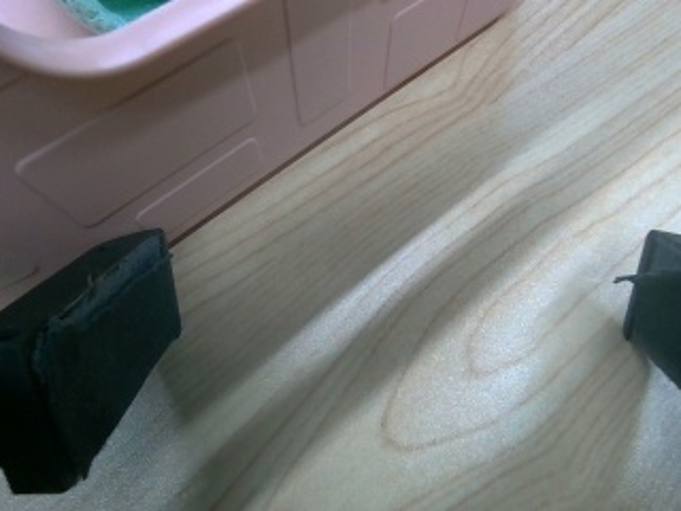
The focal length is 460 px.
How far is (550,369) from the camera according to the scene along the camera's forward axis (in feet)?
0.299

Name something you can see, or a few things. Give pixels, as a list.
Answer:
- teal cloth (120, 11)

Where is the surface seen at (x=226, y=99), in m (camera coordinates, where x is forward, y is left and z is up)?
(0.079, 0.019, 0.026)

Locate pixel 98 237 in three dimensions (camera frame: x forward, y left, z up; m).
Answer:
(0.080, 0.041, 0.003)

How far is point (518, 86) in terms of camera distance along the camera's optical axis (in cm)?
11.9

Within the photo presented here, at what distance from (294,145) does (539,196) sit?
0.191ft

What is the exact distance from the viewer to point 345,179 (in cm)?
11.1

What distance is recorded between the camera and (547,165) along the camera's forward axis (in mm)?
109

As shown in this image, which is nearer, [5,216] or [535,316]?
[5,216]

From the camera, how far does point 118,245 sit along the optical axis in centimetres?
8.0

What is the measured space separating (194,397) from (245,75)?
6.2 centimetres

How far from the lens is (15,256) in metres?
0.077

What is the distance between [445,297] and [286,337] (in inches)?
1.37

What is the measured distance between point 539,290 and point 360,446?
5.0 centimetres

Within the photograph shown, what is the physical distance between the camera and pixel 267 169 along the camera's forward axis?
106mm

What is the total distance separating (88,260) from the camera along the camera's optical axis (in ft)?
0.246

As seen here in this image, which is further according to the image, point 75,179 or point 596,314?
point 596,314

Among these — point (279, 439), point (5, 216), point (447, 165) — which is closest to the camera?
point (5, 216)
